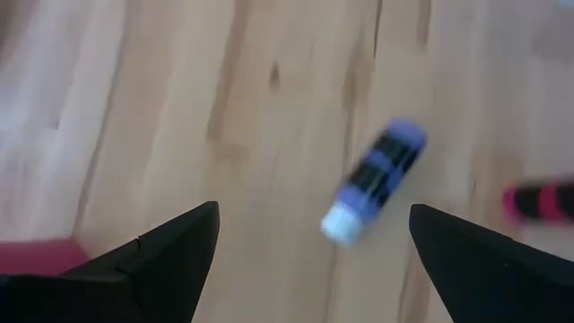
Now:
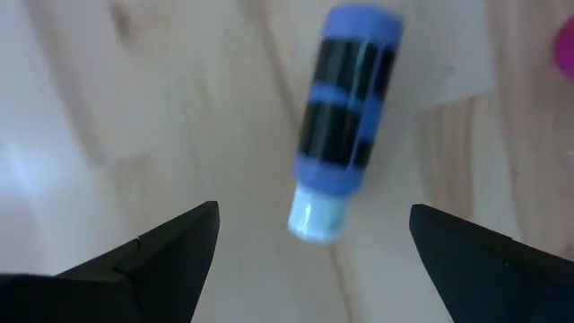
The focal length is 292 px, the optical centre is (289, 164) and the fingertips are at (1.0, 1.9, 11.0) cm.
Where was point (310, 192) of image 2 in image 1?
[344, 206]
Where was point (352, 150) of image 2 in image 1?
[378, 192]
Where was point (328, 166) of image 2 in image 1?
[362, 194]
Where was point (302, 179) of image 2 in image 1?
[342, 197]
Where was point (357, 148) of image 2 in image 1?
[381, 194]
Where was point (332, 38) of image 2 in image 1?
[387, 135]
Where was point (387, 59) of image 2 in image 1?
[412, 157]
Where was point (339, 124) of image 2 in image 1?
[376, 173]
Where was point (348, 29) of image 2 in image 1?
[397, 133]
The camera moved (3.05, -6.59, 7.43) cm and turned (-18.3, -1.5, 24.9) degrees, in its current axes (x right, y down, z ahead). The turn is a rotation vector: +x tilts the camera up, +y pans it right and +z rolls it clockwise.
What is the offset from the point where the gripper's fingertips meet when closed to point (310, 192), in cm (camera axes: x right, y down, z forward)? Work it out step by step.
Same point in image 1: (344, 206)
Lens distortion: small
Without the rotation = (344, 206) rotated by (18.3, 1.5, -24.9) degrees = (345, 85)
Disparity in y = 85 - 192 = -107 px
Pixels from centre = 85 - 164 = -79 px
Depth = (focal length * move down - pixels from centre * move ahead) / disparity = (292 * (-6.59) - (-79) * 7.43) / (-107) = (-1924.28 - (-586.97)) / (-107) = -1337.31 / (-107) = 12.5 cm
Right of the camera = (x - centre x) * depth / focal length = (310 - 289) * 12.5 / 292 = 0.9 cm
Down from the camera = (y - centre y) * depth / focal length = (192 - 164) * 12.5 / 292 = 1.2 cm
Offset = (right, down, depth) - fingertips = (0.9, 1.2, 12.5) - (1.0, 1.9, 11.0) = (-0.1, -0.7, 1.5) cm
If I closed now, would that point be between the fingertips? no
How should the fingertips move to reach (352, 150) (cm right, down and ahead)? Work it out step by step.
Same point in image 1: (378, 192)
Lens distortion: small
Without the rotation = (378, 192) rotated by (18.3, 1.5, -24.9) degrees = (373, 56)
Disparity in y = 56 - 150 = -94 px
Pixels from centre = 56 - 164 = -108 px
Depth = (focal length * move down - pixels from centre * move ahead) / disparity = (292 * (-6.59) - (-108) * 7.43) / (-94) = (-1924.28 - (-802.44)) / (-94) = -1121.84 / (-94) = 11.9 cm
Right of the camera = (x - centre x) * depth / focal length = (352 - 289) * 11.9 / 292 = 2.6 cm
Down from the camera = (y - centre y) * depth / focal length = (150 - 164) * 11.9 / 292 = -0.6 cm
Offset = (right, down, depth) - fingertips = (2.6, -0.6, 11.9) - (1.0, 1.9, 11.0) = (1.6, -2.5, 0.9) cm
If I closed now, would that point be between the fingertips? no
